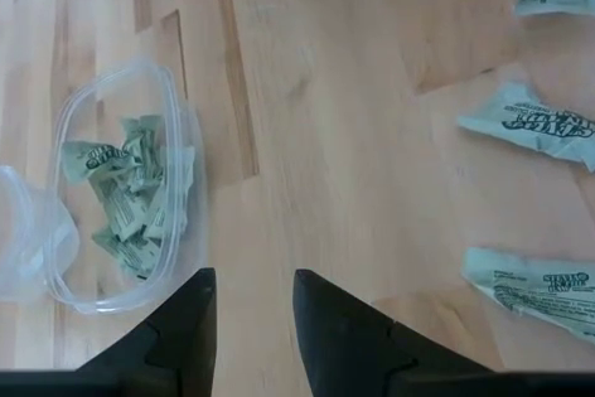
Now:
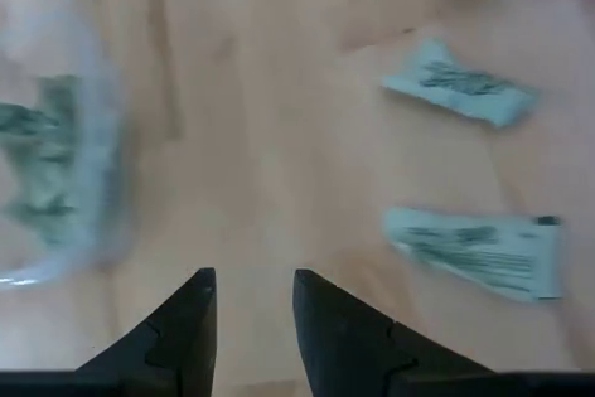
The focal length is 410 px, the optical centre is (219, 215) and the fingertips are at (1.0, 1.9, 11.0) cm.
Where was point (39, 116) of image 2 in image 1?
[124, 154]
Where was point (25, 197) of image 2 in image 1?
[111, 227]
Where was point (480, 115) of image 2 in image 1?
[570, 157]
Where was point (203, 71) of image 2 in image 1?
[278, 111]
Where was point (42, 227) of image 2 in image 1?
[125, 255]
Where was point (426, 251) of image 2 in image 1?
[511, 295]
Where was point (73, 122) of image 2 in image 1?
[155, 160]
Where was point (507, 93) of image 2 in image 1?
out of view
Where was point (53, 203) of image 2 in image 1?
[136, 234]
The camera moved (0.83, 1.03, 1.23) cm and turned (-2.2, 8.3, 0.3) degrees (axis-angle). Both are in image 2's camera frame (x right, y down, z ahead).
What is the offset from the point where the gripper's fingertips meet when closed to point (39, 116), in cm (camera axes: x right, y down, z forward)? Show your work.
In image 1: (124, 154)
Lens distortion: small, but there's too little parallax to triangulate reliably
Depth by eye ≈ 23.5 cm
Right of the camera = (x − centre x) × depth ÷ focal length = (39 − 219) × 23.5 ÷ 410 = -10.3 cm
Down from the camera = (y − centre y) × depth ÷ focal length = (116 − 215) × 23.5 ÷ 410 = -5.7 cm
From the fingertips = (right, down, depth) − fingertips = (-10.3, -5.7, 23.5) − (1.0, 1.9, 11.0) = (-11.3, -7.6, 12.5) cm
Between the fingers? no
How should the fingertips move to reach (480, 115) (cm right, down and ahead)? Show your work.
In image 1: (570, 157)
Lens distortion: small
Without the rotation = (570, 157) rotated by (2.2, -8.3, -0.3) degrees = (479, 146)
Shift in y = 146 − 115 = 31 px
Pixels from centre = 146 − 215 = -69 px
Depth = (focal length × move down − pixels from centre × move ahead) ÷ shift = (410 × 1.03 − (-69) × 1.23) ÷ 31 = (422.3 − (-84.87)) ÷ 31 = 507.17 ÷ 31 = 16.4 cm
Right of the camera ≈ 10.6 cm
Down from the camera ≈ -4.1 cm
From the fingertips = (right, down, depth) − fingertips = (10.6, -4.1, 16.4) − (1.0, 1.9, 11.0) = (9.6, -6.0, 5.4) cm
Between the fingers? no
